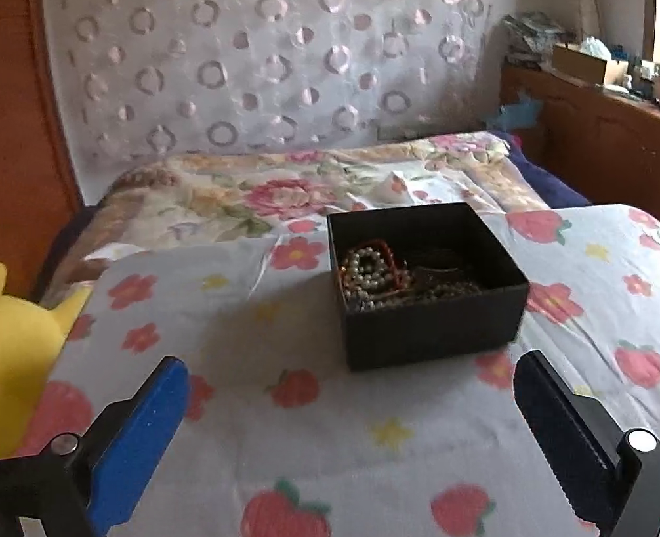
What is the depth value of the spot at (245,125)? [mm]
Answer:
1952 millimeters
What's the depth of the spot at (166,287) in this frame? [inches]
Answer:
14.4 inches
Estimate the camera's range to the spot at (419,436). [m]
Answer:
0.227 meters
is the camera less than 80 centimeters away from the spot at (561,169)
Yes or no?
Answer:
no
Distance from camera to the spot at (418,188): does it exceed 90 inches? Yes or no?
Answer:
no
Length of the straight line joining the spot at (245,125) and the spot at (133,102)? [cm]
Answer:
61.4 centimeters
